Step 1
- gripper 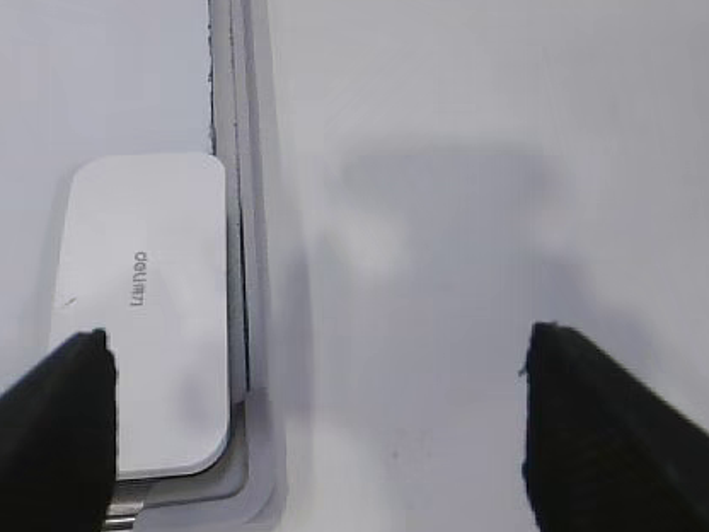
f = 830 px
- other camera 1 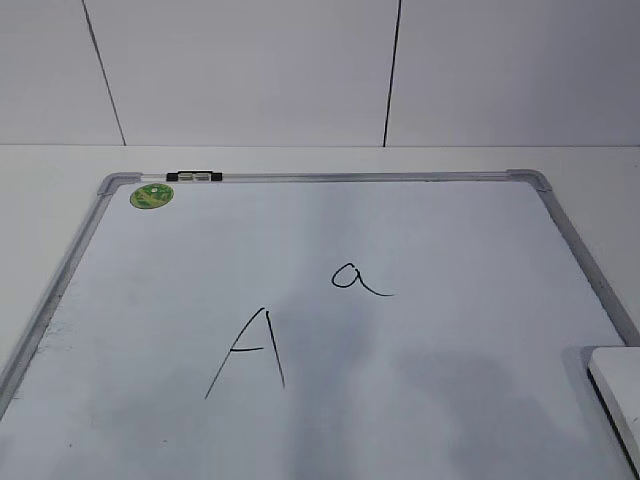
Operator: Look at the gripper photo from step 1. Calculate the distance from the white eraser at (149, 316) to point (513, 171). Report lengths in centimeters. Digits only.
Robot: 19.3
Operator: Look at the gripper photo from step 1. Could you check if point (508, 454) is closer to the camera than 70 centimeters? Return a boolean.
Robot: True
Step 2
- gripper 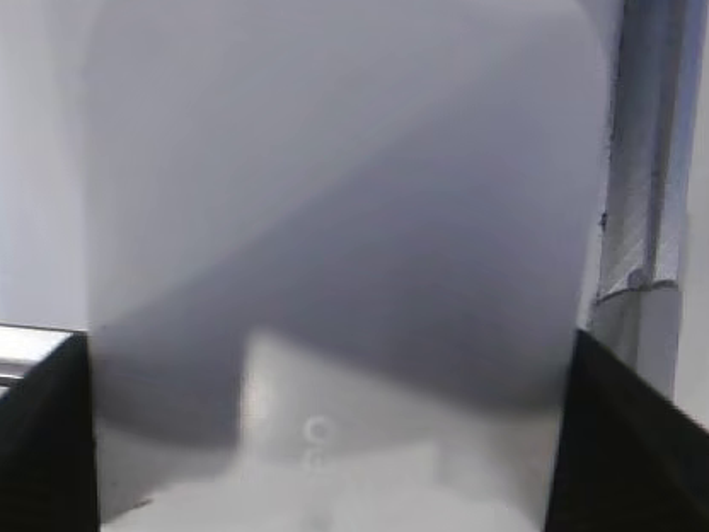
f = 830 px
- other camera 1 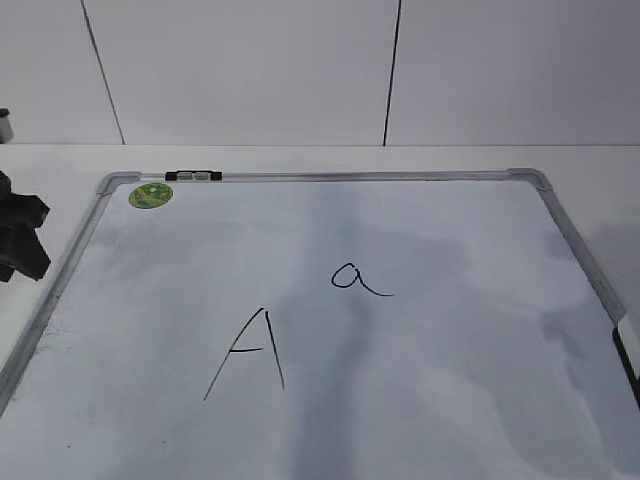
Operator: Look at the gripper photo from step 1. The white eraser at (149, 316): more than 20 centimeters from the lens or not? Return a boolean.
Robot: True
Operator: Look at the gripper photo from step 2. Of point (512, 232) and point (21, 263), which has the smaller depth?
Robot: point (512, 232)
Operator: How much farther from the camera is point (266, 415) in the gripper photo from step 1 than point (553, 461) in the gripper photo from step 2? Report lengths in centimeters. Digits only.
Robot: 19.2
